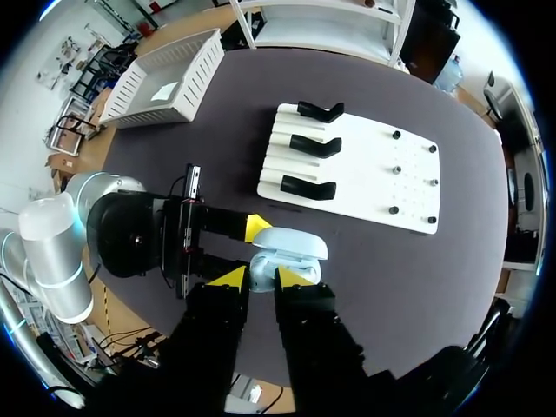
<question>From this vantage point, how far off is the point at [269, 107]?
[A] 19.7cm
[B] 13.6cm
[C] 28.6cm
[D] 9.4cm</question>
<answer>C</answer>
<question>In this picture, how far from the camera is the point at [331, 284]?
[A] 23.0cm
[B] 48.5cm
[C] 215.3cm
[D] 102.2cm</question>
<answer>A</answer>
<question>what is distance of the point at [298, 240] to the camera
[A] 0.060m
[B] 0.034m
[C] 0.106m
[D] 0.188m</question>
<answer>C</answer>
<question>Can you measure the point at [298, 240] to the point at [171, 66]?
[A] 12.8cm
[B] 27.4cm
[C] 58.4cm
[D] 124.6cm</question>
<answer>C</answer>
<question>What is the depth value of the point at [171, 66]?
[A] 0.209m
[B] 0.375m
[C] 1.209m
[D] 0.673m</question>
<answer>B</answer>
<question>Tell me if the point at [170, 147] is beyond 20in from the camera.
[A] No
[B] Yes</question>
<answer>A</answer>
